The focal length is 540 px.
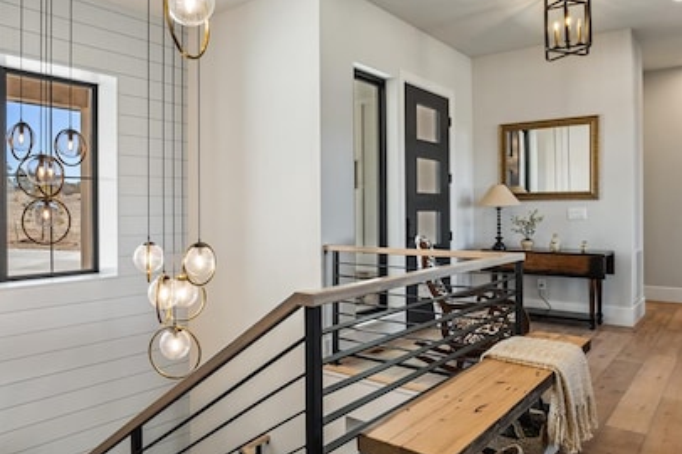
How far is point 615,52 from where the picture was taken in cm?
552

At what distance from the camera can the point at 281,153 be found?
3.92 metres

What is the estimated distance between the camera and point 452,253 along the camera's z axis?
3.38 m

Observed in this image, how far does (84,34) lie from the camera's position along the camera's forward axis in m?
3.76

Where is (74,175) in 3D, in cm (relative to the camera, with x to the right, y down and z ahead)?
(-204, -39, 392)

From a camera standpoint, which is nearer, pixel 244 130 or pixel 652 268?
pixel 244 130

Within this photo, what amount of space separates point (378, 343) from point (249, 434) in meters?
2.54

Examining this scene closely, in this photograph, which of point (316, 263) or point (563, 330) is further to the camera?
point (563, 330)

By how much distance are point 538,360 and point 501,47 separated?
4.25 m

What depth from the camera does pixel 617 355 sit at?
461 cm

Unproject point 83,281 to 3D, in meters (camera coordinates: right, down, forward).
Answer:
(-1.91, 0.40, 3.79)

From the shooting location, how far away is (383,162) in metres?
4.77

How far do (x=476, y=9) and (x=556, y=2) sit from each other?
2.07ft

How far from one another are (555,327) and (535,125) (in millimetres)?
2117

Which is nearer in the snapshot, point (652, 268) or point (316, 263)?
point (316, 263)

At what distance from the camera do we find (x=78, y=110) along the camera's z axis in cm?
396

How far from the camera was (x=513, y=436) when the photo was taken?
8.73ft

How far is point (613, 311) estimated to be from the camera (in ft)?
18.7

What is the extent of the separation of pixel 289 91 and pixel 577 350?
245 cm

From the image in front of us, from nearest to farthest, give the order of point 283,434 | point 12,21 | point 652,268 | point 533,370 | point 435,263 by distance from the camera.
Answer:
point 533,370, point 12,21, point 283,434, point 435,263, point 652,268

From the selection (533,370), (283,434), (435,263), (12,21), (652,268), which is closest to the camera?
(533,370)

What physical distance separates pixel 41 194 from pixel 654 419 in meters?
4.08

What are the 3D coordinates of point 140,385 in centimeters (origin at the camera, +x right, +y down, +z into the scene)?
(-160, 126, 413)
